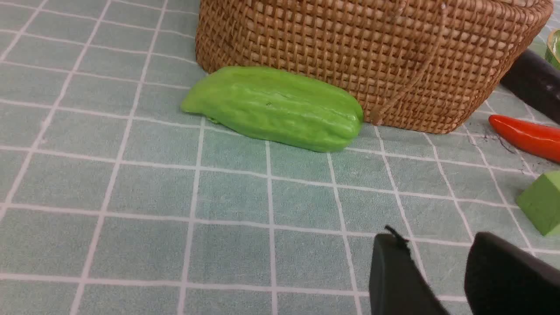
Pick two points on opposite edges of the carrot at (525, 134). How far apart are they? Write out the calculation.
Real size ≈ 2.7 cm
Edges: (522, 150), (528, 121)
Apparent size = √((528 − 522)² + (150 − 121)²) = 30 px
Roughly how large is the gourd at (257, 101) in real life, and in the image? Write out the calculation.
Real size ≈ 12.1 cm
Edges: (195, 85), (360, 129)
Apparent size = √((360 − 195)² + (129 − 85)²) = 171 px
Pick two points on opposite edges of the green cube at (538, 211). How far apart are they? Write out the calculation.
Real size ≈ 4.0 cm
Edges: (538, 177), (538, 230)
Apparent size = 230 − 177 = 53 px
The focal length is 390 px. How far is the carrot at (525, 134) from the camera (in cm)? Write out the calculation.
Distance = focal length × real size / apparent size = 390 × 2.7 / 30 = 35.1 cm
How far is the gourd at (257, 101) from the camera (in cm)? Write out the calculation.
Distance = focal length × real size / apparent size = 390 × 12.1 / 171 = 27.6 cm
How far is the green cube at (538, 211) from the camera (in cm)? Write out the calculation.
Distance = focal length × real size / apparent size = 390 × 4.0 / 53 = 29.4 cm
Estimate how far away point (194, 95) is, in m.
0.275
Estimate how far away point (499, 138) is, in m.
0.373
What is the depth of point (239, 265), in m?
0.214
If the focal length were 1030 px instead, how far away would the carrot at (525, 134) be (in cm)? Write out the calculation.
Distance = focal length × real size / apparent size = 1030 × 2.7 / 30 = 92.7 cm
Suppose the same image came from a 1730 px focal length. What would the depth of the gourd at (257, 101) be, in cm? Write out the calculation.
Distance = focal length × real size / apparent size = 1730 × 12.1 / 171 = 122.4 cm
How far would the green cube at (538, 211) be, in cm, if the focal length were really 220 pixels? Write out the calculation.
Distance = focal length × real size / apparent size = 220 × 4.0 / 53 = 16.6 cm
